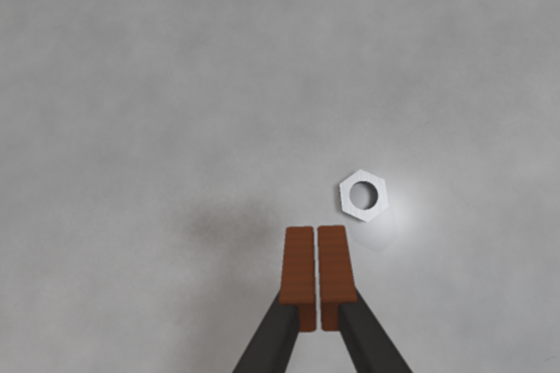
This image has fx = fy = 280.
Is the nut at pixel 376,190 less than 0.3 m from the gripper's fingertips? yes
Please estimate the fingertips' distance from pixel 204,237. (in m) 0.198 m
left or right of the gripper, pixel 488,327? right
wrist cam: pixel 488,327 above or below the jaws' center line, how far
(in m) 0.168 m down
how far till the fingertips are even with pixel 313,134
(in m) 0.182 m
